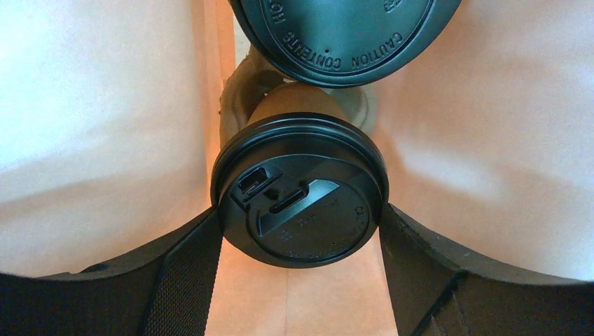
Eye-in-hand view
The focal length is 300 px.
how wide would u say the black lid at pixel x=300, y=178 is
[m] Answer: 0.080
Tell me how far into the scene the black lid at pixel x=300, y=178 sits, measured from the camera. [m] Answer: 0.126
